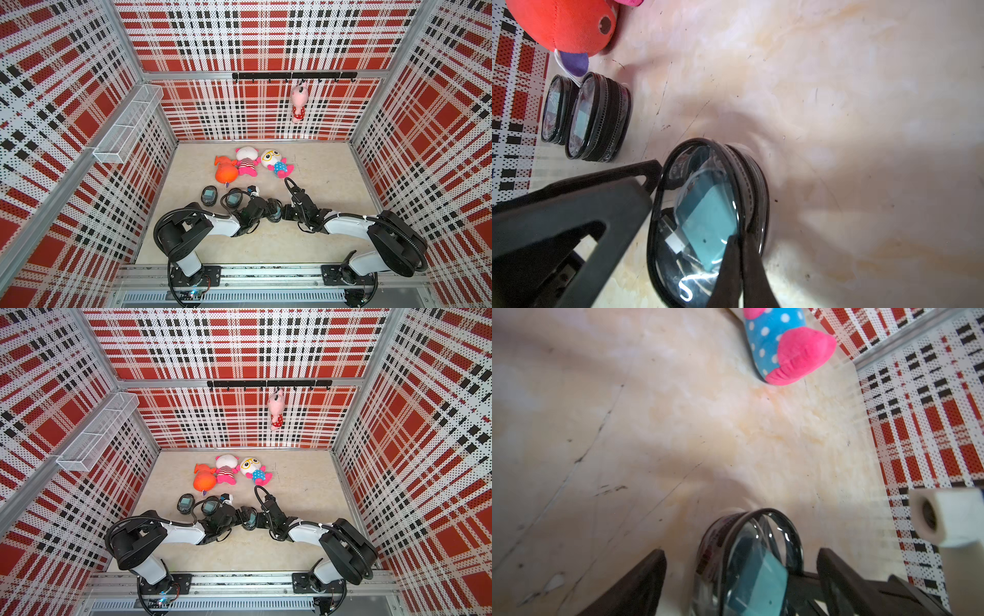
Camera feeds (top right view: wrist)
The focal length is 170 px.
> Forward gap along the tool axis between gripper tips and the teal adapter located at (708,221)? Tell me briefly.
0.016 m forward.
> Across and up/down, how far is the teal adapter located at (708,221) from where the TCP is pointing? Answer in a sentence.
Adjust 0.020 m left and 0.002 m up.
